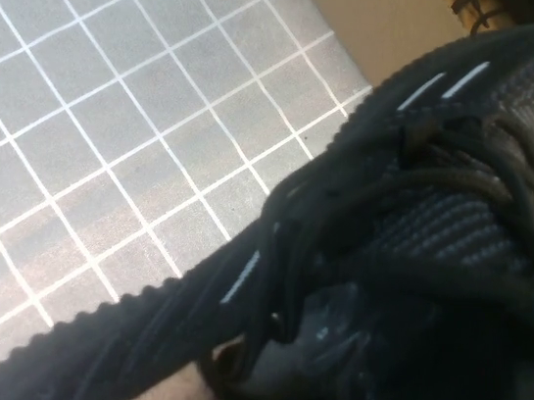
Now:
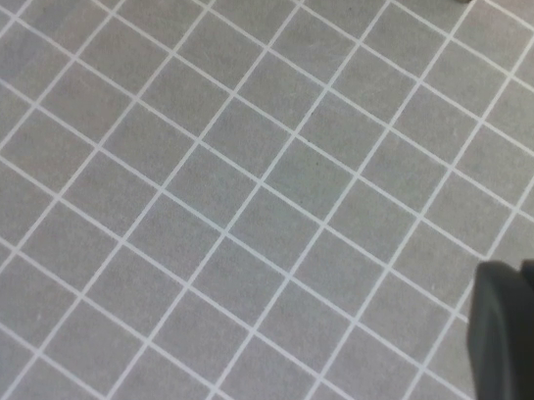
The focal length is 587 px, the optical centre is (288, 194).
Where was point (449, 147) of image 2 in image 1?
out of view
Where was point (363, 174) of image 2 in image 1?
out of view
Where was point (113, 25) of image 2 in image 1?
[195, 206]
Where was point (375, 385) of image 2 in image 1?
out of view
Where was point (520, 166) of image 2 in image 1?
out of view
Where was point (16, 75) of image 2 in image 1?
[86, 225]
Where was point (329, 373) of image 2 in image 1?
out of view
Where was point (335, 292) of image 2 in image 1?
out of view
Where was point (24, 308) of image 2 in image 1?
out of view
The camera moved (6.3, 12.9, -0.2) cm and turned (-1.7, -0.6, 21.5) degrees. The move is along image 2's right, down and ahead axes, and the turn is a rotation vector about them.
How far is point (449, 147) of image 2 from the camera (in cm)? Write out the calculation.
In image 1: out of view, so can't triangulate
Depth by eye ≈ 38.7 cm
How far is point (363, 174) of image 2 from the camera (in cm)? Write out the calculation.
In image 1: out of view, so can't triangulate
Depth by eye ≈ 37.9 cm
